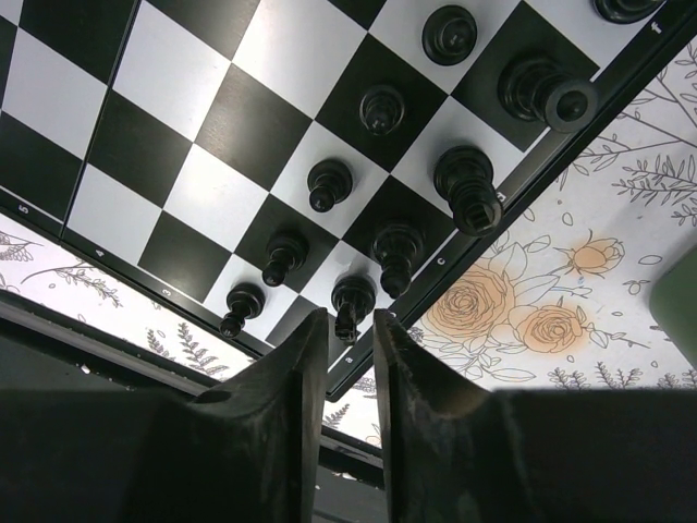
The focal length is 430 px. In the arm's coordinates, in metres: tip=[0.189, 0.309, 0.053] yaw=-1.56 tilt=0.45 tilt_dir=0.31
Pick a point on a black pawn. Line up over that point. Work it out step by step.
Black pawn: pixel (351, 296)
Where the gripper would land: (349, 316)
Error right in the picture ≈ -0.001 m
Error up in the picture ≈ -0.001 m
Picture right, in the arm's axes = (cos(yaw), sin(yaw)) = (cos(-1.56), sin(-1.56)) = (0.011, -1.000)
Picture up, in the arm's axes = (-sin(yaw), cos(yaw)) = (1.000, 0.011)
Move = error right · picture right + error up · picture up = -0.001 · (0.011, -1.000) + (-0.001) · (1.000, 0.011) = (-0.001, 0.001) m
Goal = tip + move = (0.189, 0.309) + (-0.001, 0.001) = (0.188, 0.310) m
Distance to move = √((-0.001)² + 0.001²) = 0.001 m
Lined up to begin with (within 0.02 m)? 0.001 < 0.02, so yes
